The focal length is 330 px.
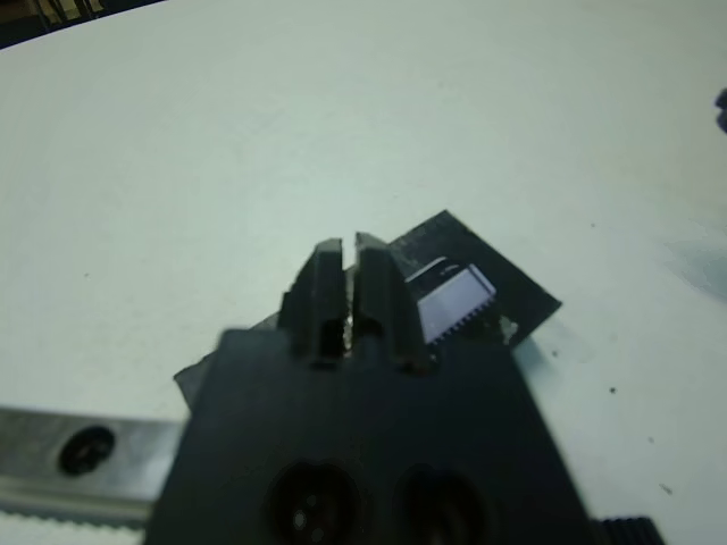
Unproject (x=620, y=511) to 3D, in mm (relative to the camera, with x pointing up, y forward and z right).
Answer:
(-63, 86, 74)

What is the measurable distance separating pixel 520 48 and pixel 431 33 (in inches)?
2.76

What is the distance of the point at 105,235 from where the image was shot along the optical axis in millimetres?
150

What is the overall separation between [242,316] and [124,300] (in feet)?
0.157

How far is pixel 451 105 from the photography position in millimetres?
205

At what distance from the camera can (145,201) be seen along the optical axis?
0.531ft

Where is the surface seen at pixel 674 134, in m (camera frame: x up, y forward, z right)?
(0.080, 0.186, 0.189)

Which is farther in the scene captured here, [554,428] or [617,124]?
[617,124]

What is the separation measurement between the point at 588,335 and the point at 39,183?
0.261m

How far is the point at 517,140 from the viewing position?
183mm

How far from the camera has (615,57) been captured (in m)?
0.244

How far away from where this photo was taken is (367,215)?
152 mm

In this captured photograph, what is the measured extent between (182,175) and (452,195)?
5.35 inches

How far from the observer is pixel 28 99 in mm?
229

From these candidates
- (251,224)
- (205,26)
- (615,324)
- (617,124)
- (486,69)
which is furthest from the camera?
(205,26)

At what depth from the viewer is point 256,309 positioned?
12.5 centimetres

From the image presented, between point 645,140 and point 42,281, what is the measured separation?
0.305 m

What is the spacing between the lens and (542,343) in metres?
0.114

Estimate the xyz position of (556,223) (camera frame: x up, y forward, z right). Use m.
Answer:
(0.022, 0.147, 0.093)

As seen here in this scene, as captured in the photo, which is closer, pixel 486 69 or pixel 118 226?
pixel 118 226

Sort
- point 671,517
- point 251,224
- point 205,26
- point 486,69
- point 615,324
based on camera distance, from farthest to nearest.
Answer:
point 205,26, point 486,69, point 251,224, point 615,324, point 671,517

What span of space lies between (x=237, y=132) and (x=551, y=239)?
172 mm

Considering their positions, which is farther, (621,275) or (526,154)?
(526,154)
